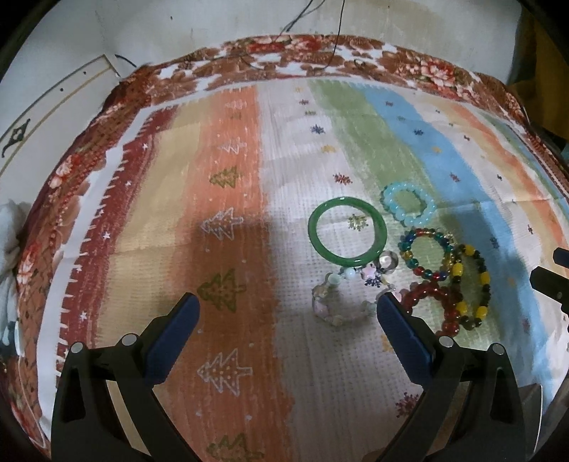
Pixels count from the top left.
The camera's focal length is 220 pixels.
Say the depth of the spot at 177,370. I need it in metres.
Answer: 0.131 m.
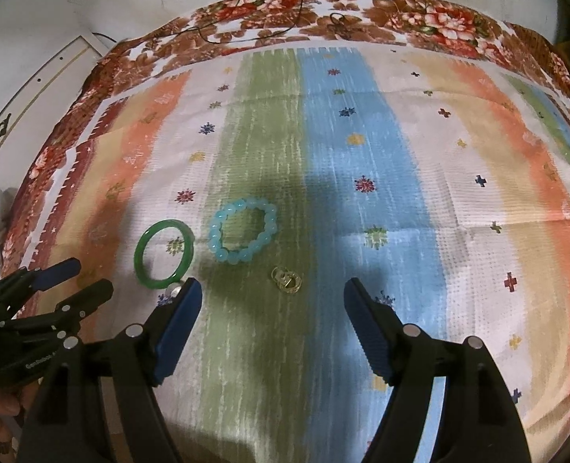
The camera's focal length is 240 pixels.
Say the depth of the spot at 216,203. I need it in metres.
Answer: 0.242 m.
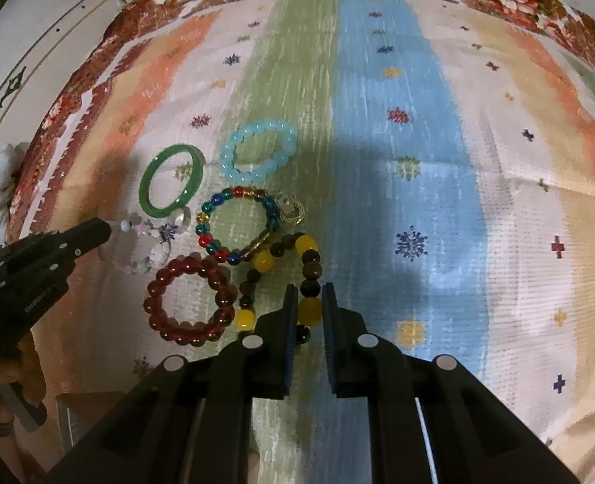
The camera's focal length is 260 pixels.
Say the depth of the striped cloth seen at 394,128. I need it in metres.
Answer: 0.186 m.
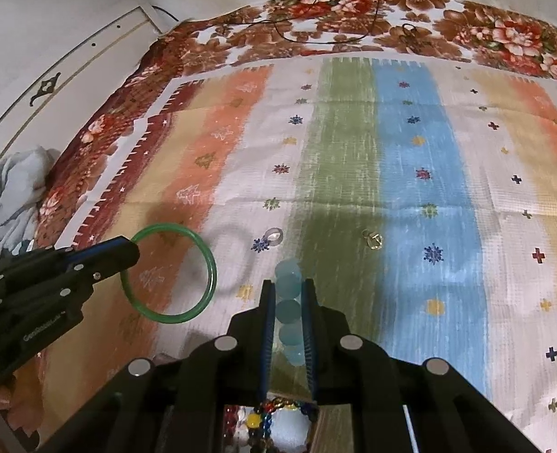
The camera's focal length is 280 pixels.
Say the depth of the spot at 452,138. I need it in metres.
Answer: 0.339 m.
